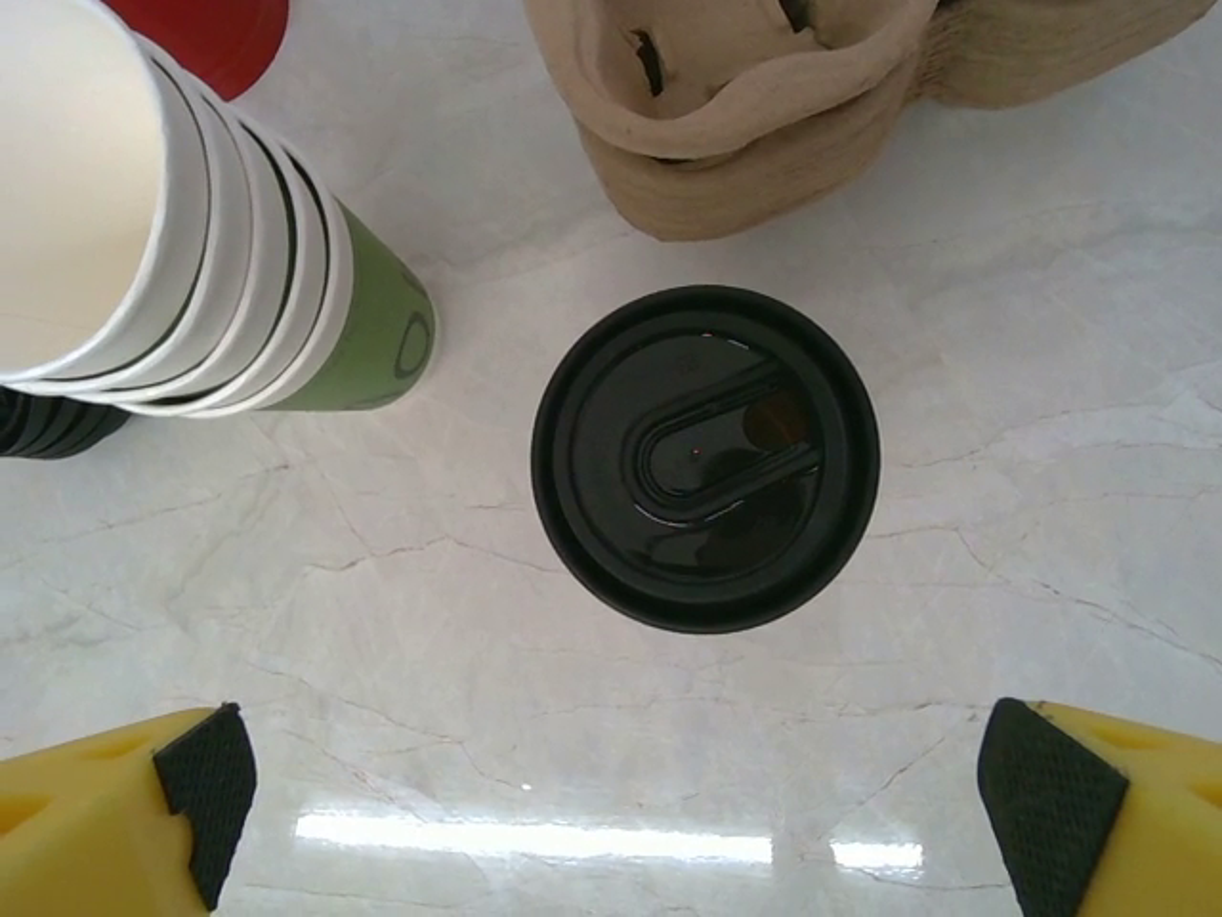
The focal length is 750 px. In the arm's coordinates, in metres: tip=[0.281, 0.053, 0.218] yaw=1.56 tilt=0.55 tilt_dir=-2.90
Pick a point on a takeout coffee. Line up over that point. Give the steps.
Takeout coffee: at (703, 459)
Spot straight below the gripper: (672, 630)
Error right in the picture ≈ 0.009 m
Error up in the picture ≈ 0.042 m
Picture right, in the arm's axes = (cos(yaw), sin(yaw)) = (cos(1.56), sin(1.56)) = (0.011, 1.000)
Picture up, in the arm's axes = (-sin(yaw), cos(yaw)) = (-1.000, 0.011)
Move = error right × picture right + error up × picture up = 0.009 × (0.011, 1.000) + 0.042 × (-1.000, 0.011) = (-0.042, 0.009) m
Target = tip + move = (0.281, 0.053) + (-0.042, 0.009) = (0.239, 0.062) m
Distance to move = √((-0.042)² + 0.009²) = 0.043 m
Lined up to begin with (within 0.02 m)? 0.043 ≥ 0.02, so no
